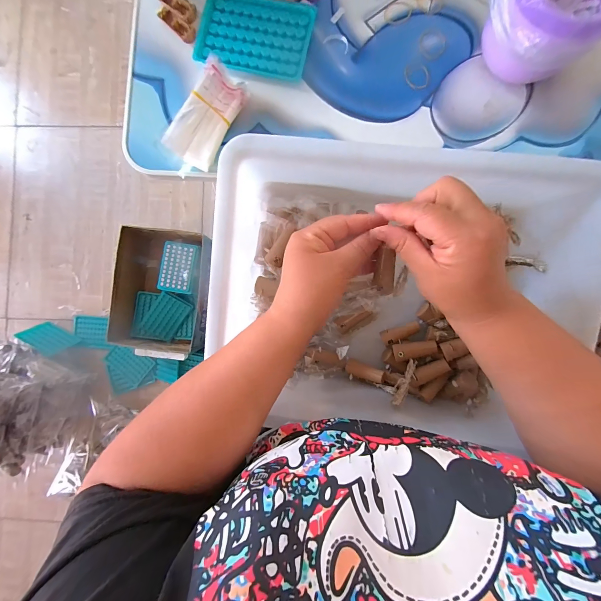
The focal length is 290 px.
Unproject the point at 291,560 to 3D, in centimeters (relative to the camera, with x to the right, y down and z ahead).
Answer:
(-0.5, 14.7, 16.3)

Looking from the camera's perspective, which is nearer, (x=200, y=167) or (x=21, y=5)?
(x=200, y=167)

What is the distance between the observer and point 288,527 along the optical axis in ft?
0.576

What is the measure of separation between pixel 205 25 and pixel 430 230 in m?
0.383

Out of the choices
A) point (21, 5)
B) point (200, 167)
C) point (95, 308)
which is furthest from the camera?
point (21, 5)

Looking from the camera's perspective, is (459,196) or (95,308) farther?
(95,308)

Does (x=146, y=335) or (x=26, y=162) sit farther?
(x=26, y=162)

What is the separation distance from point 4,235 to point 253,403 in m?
1.226

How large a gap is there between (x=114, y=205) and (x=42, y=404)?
61.0 centimetres

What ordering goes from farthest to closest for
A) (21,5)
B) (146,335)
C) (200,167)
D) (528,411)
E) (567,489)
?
(21,5), (146,335), (200,167), (528,411), (567,489)

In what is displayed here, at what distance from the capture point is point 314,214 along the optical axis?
34.7 cm

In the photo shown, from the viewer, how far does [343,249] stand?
0.245 metres

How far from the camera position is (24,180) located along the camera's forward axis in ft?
3.189

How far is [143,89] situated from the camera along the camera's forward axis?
0.368 metres

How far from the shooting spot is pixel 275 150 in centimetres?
28.3

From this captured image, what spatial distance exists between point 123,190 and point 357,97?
85.9 centimetres

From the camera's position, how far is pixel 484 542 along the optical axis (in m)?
0.174

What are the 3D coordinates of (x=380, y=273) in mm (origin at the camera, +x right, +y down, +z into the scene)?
(76, -26, 276)

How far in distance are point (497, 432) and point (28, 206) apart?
1.385 meters

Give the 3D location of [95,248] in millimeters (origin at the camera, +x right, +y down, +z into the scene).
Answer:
(-660, -166, 932)

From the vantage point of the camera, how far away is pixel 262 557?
16.0 cm

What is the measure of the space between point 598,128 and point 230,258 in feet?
1.459

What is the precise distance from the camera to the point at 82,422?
857 mm
